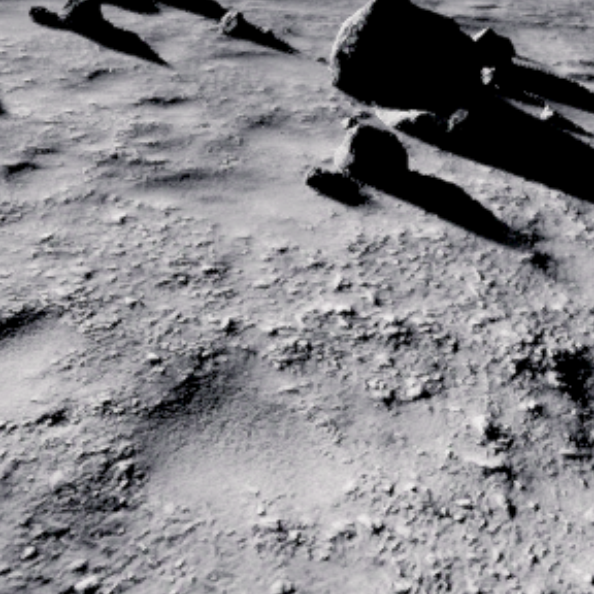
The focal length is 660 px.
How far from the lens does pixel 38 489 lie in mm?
2692

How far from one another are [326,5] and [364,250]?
29.7 feet

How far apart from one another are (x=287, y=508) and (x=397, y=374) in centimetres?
116

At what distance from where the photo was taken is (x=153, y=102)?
269 inches

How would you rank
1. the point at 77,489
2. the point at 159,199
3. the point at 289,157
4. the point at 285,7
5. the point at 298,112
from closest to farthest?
the point at 77,489, the point at 159,199, the point at 289,157, the point at 298,112, the point at 285,7

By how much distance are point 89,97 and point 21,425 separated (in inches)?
183

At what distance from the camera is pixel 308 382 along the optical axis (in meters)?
3.59

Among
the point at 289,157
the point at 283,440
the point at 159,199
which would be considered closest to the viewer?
the point at 283,440

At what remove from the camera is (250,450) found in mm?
3112

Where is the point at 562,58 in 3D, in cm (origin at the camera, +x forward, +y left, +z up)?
(1111, -442, 405)

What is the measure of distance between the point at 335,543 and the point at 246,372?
101 centimetres

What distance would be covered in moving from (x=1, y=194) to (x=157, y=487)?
2791 millimetres

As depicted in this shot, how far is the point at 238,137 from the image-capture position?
637 centimetres

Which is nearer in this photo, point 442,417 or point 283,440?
point 283,440

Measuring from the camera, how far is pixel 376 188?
19.3ft

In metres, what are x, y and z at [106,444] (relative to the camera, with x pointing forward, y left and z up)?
(2.95, 0.84, -0.62)

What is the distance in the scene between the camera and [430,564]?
285 cm

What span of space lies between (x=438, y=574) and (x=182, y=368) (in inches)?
57.4

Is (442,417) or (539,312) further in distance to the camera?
(539,312)

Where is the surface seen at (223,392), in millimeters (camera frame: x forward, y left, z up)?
(3384, 378, -452)

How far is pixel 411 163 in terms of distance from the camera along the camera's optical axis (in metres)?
6.56

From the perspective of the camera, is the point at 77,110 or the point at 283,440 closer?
the point at 283,440

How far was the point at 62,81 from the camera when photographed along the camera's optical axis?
6884mm
